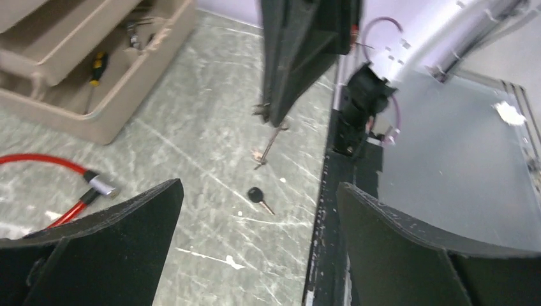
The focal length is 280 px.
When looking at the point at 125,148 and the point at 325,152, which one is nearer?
the point at 125,148

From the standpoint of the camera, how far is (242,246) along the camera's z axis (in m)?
0.46

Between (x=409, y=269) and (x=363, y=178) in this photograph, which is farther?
(x=363, y=178)

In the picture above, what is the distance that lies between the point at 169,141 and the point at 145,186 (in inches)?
3.94

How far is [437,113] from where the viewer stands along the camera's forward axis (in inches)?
27.87

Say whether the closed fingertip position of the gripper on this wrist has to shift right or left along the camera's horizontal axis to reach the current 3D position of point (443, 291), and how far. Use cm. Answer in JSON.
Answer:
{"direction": "right", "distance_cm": 4.5}

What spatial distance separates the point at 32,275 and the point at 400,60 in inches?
20.69

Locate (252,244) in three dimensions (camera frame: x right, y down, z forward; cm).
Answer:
(-2.9, 15.2, 46.6)

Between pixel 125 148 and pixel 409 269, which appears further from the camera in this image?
pixel 125 148

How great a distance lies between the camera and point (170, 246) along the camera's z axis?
1.449 ft

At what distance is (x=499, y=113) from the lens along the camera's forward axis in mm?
749

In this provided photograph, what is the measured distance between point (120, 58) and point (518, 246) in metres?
0.92

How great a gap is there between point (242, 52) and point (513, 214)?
2.360 ft

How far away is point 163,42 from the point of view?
1.757 feet

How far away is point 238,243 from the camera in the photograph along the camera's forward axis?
0.46m

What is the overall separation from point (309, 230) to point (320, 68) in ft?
1.15

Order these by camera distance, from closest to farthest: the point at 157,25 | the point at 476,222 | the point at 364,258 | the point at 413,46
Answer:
1. the point at 364,258
2. the point at 413,46
3. the point at 476,222
4. the point at 157,25

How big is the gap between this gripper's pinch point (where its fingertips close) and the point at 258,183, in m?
0.38

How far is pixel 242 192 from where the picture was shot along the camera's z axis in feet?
1.67

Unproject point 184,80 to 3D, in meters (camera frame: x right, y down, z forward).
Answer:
(-0.191, -0.168, 0.617)

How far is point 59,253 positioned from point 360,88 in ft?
1.73

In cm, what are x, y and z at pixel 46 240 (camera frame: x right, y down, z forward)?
(-5.5, 2.1, 6.8)

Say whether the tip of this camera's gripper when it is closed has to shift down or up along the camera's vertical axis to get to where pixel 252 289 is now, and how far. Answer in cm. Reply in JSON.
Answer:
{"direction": "down", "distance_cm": 19.5}

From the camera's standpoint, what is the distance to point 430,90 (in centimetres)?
74.9

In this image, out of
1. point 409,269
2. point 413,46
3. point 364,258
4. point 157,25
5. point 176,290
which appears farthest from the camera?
point 157,25

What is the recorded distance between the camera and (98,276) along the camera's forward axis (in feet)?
0.26

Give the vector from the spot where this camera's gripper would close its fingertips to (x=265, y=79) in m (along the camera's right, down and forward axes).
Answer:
(0.003, -0.069, 0.039)
